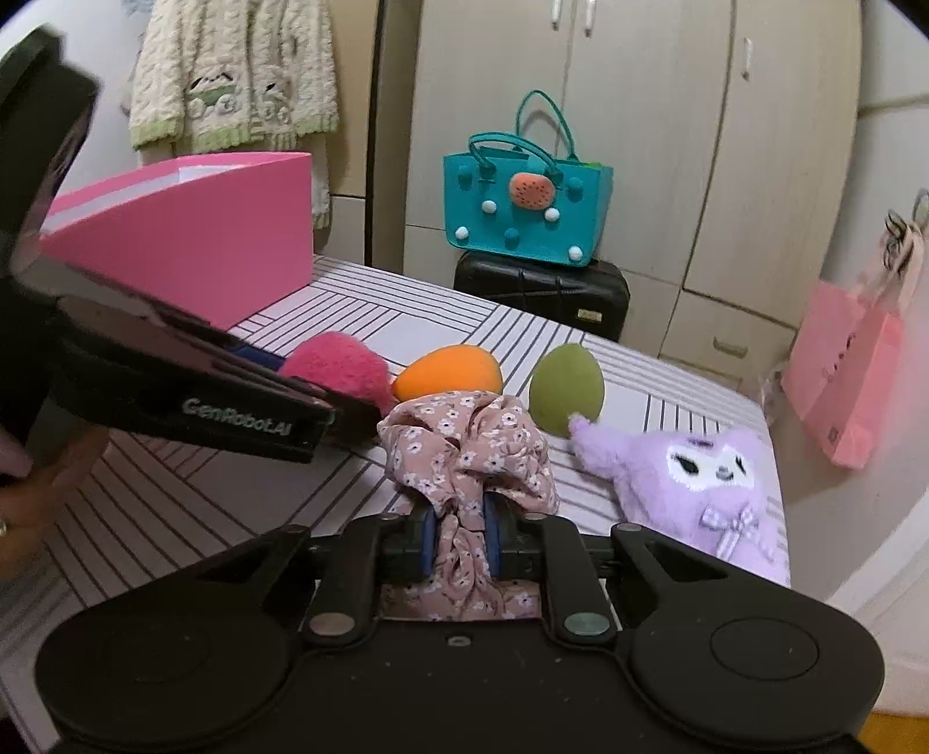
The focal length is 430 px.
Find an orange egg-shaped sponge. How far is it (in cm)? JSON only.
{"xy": [450, 372], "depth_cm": 19.3}
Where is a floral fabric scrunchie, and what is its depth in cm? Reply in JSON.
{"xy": [471, 459], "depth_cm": 13.9}
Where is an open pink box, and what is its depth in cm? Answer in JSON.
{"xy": [192, 232], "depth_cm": 20.3}
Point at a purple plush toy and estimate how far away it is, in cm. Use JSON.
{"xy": [697, 482], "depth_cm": 14.7}
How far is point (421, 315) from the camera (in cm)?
30.4
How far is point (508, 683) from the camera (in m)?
0.049
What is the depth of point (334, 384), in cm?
17.3
